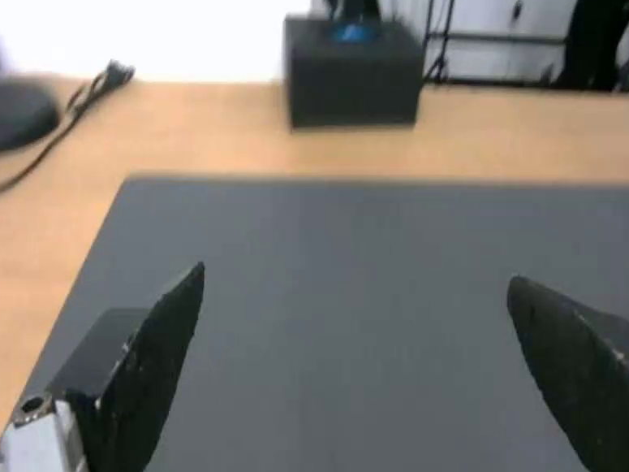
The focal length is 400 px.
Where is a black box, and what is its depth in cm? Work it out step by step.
Pixel: (342, 83)
Opposite edges: (285, 72), (422, 72)
Apparent size = 422 - 285 = 137 px
Real size ≈ 20.5 cm
Distance from the camera = focal length · real size / apparent size = 400 · 20.5 / 137 = 59.9 cm
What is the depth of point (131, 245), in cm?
42.0
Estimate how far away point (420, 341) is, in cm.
36.5
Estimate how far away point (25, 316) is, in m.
0.35
